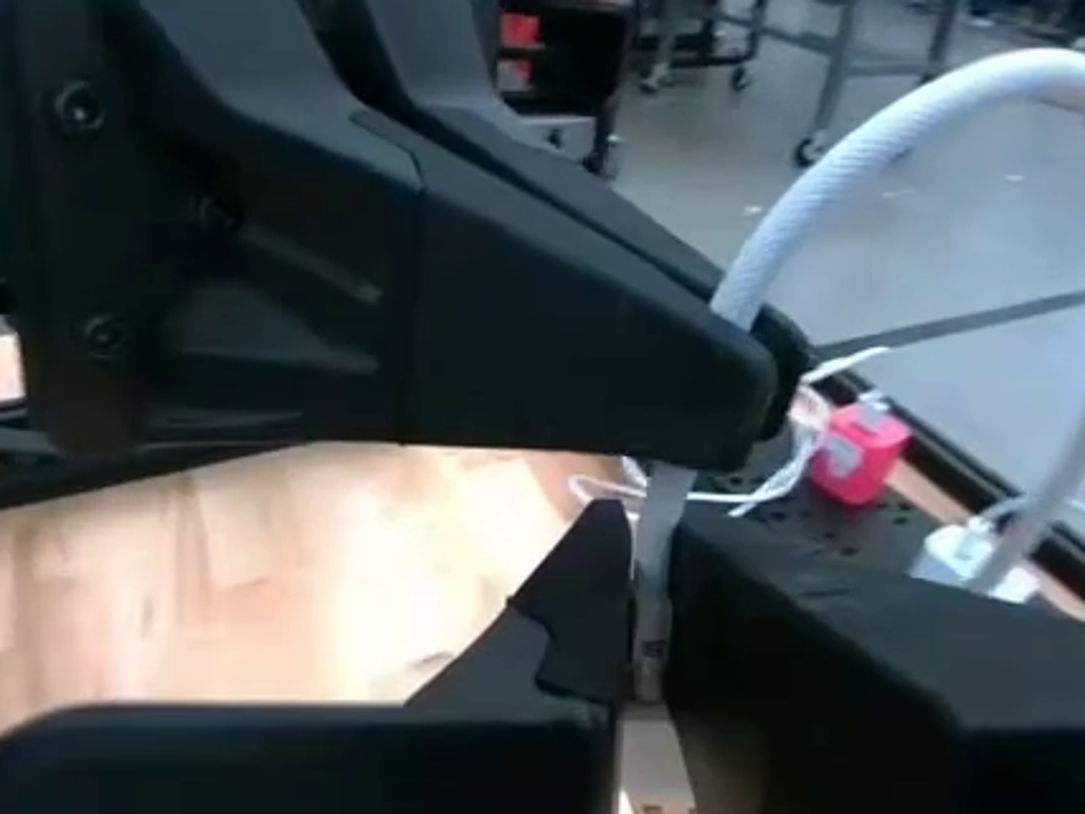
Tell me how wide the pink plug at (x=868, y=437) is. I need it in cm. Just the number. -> 3.6
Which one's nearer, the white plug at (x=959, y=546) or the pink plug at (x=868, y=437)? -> white plug
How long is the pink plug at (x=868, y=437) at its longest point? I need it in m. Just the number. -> 0.055
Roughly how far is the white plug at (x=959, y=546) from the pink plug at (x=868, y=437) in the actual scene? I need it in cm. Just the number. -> 8.5
